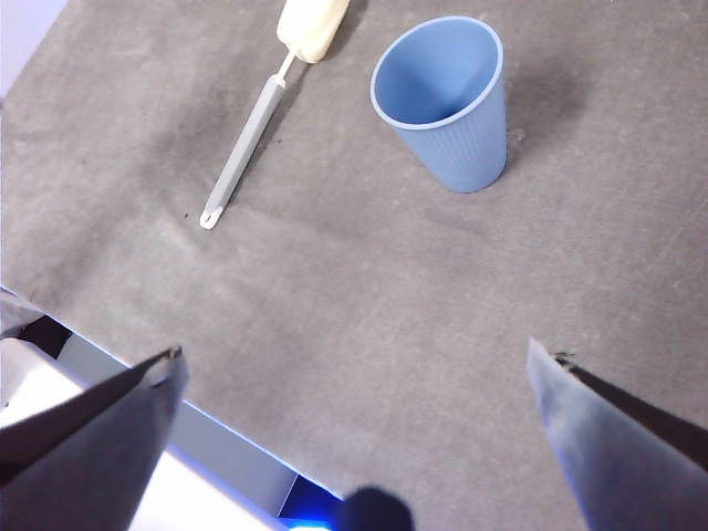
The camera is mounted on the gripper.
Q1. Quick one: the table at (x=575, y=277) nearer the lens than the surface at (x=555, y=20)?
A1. Yes

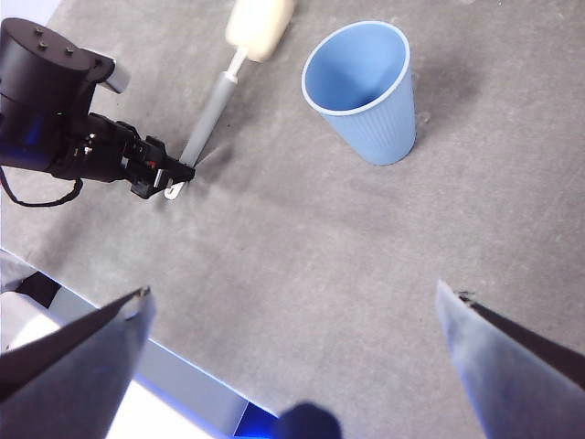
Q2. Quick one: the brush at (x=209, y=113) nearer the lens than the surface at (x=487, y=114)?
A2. No

